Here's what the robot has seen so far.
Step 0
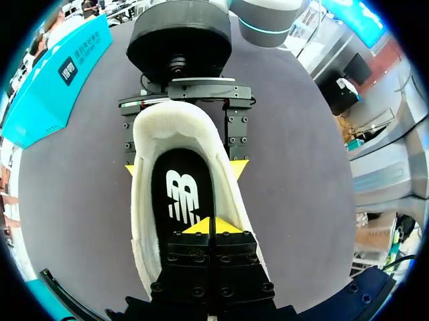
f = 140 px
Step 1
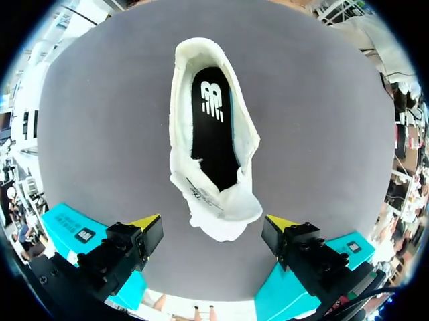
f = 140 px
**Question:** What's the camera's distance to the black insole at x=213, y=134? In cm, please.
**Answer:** 19.0

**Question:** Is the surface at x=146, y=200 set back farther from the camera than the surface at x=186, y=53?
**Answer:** Yes

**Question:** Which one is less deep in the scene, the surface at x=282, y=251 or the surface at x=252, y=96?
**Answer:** surface at x=282, y=251

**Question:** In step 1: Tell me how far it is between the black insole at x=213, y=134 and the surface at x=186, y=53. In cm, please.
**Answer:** 11.2

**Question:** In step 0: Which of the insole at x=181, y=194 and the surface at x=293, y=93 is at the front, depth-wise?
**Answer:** insole at x=181, y=194

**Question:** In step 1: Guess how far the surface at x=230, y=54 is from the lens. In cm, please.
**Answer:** 19.5

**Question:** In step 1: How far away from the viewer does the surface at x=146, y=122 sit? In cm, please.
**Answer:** 22.6

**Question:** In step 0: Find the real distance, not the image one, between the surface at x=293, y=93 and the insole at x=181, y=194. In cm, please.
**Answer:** 31.4

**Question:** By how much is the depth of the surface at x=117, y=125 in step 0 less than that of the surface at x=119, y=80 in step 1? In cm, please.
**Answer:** 3.1

